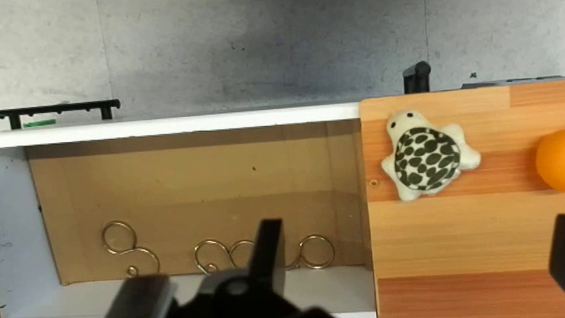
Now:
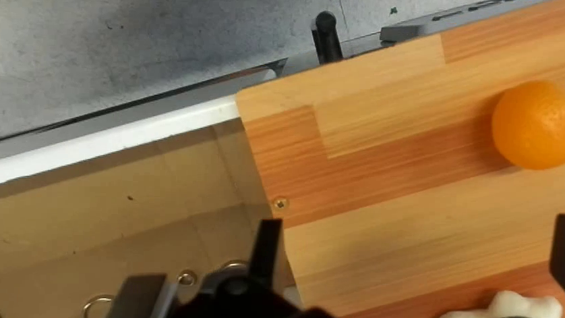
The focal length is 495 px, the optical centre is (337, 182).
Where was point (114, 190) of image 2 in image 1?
[243, 160]
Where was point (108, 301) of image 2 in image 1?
[215, 246]
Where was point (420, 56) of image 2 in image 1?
[493, 98]
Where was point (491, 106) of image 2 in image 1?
[538, 142]
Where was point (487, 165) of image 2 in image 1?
[530, 185]
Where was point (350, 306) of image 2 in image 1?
[406, 272]
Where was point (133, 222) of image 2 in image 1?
[250, 188]
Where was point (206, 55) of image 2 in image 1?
[306, 83]
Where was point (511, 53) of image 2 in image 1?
[559, 107]
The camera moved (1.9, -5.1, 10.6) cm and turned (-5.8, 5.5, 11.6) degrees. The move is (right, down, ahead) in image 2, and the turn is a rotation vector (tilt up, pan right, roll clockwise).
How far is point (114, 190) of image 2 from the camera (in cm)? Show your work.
In image 1: (243, 160)
Lens distortion: small
With the camera's turn undone = (243, 160) rotated by (5.8, -5.5, -11.6) degrees = (184, 134)
Parallax in x = 184 − 114 = 70 px
Pixels from centre = 184 − 337 = -153 px
Depth = (focal length × move right − pixels from centre × move ahead) / parallax = (495 × 1.9 − (-153) × 10.6) / 70 = (940.5 − (-1621.8)) / 70 = 2562.3 / 70 = 36.6 cm
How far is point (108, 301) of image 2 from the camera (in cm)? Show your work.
In image 1: (215, 246)
Lens distortion: small
With the camera's turn undone = (215, 246) rotated by (5.8, -5.5, -11.6) degrees = (176, 225)
Parallax in y = 225 − 301 = -76 px
Pixels from centre = 225 − 182 = 43 px
Depth = (focal length × move down − pixels from centre × move ahead) / parallax = (495 × (-5.1) − 43 × 10.6) / (-76) = (-2524.5 − 455.8) / (-76) = -2980.3 / (-76) = 39.2 cm
